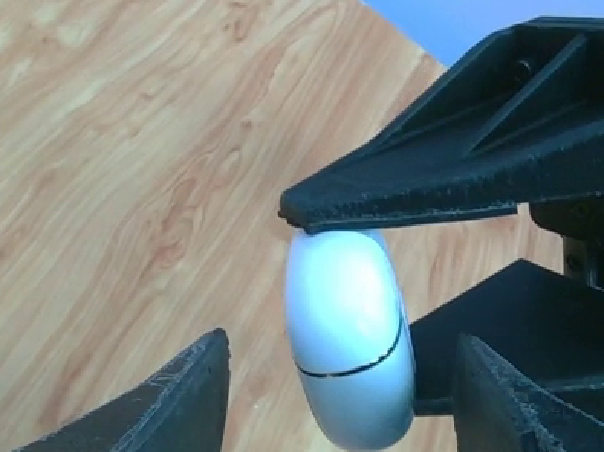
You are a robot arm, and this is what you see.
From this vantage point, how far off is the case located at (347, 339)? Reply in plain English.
Maybe 11.9 centimeters.

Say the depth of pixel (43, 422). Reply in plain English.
That's 37.3 centimeters.

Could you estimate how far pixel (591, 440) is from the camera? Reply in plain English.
Depth: 8.7 centimeters.

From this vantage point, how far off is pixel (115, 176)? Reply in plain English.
Approximately 47.6 centimeters.

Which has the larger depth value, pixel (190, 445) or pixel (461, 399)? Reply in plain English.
Looks like pixel (461, 399).

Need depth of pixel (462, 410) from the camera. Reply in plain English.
Roughly 13.1 centimeters from the viewpoint.

